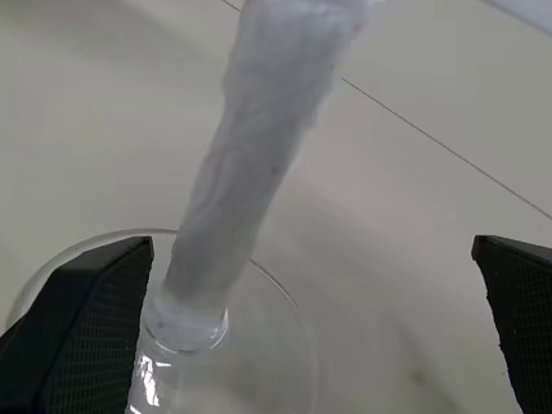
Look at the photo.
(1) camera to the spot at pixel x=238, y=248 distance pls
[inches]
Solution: around 4.0in
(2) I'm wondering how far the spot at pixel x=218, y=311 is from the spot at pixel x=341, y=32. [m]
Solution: around 0.073m
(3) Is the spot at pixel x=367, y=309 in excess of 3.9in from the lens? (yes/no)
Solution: yes
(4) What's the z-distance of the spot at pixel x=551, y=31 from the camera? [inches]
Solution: around 20.4in
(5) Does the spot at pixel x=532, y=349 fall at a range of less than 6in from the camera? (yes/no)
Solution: yes
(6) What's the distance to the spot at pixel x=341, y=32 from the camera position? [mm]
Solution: around 71mm
